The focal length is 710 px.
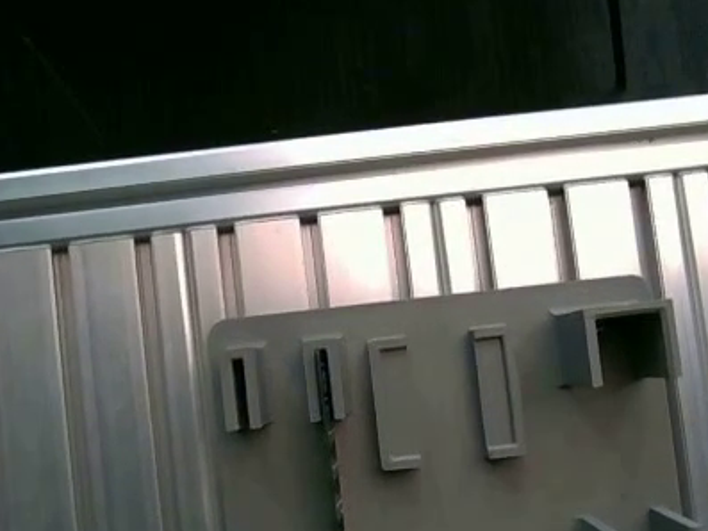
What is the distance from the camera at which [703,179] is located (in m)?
0.341

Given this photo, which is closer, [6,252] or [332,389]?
[332,389]

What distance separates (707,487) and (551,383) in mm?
88

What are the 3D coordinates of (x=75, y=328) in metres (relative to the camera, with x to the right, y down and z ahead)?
(-0.130, 0.030, 0.331)

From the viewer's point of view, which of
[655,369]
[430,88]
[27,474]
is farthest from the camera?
[430,88]

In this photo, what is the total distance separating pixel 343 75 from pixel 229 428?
979 millimetres

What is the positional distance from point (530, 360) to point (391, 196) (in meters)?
0.101

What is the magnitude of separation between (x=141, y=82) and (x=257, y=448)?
1.008 metres

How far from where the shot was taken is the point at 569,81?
119.5cm

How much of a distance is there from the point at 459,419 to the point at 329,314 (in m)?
0.077

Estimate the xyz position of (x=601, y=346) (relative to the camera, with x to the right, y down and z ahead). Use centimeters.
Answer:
(11.5, 3.8, 32.4)

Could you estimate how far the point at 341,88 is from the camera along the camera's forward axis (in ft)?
3.919

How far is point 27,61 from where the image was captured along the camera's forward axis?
3.950ft

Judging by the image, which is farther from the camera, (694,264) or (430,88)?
(430,88)

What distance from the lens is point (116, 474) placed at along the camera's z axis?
321mm

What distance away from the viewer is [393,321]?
0.324 metres

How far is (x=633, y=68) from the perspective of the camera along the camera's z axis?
3.935 feet

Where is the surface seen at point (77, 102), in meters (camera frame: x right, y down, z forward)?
(-0.458, -0.269, 1.194)

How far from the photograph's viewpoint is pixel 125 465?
0.321m

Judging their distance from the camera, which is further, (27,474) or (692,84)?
(692,84)

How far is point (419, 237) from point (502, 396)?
3.28 inches

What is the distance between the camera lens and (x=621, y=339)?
324 mm

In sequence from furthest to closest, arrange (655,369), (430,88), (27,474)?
(430,88) > (27,474) > (655,369)
